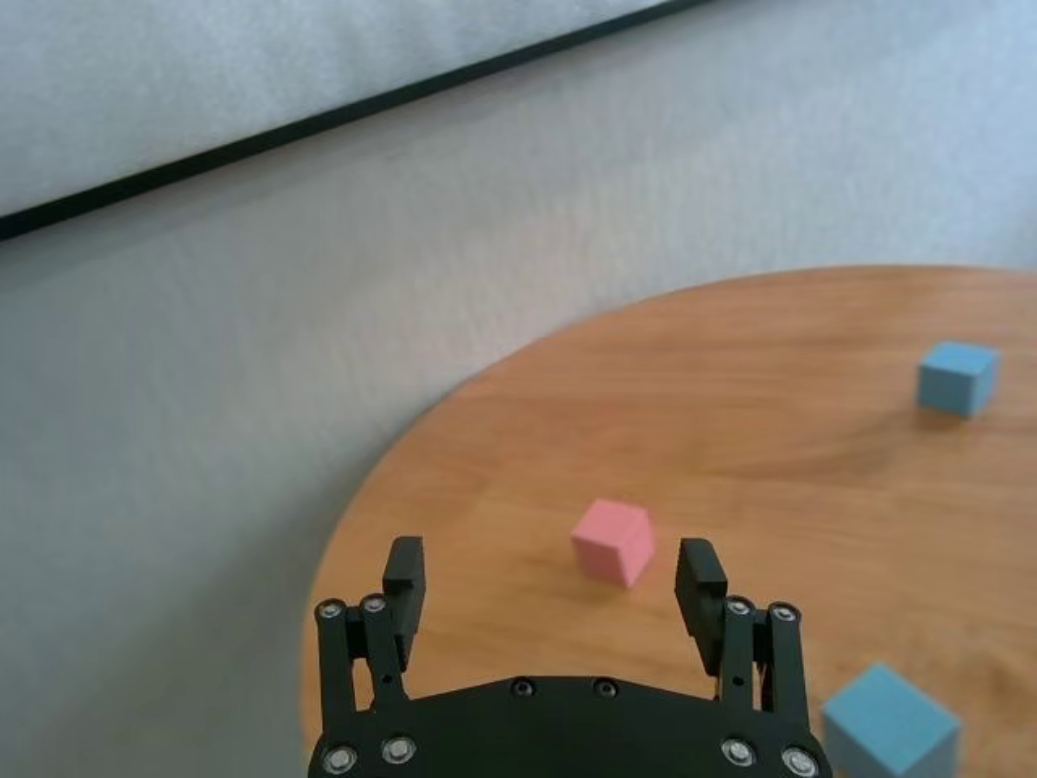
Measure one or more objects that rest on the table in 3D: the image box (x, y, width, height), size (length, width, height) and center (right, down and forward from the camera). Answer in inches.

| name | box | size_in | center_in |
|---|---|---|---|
| pink cube | [570, 499, 85, 89] | [1.3, 1.3, 1.2] | [2.1, 3.3, 13.2] |

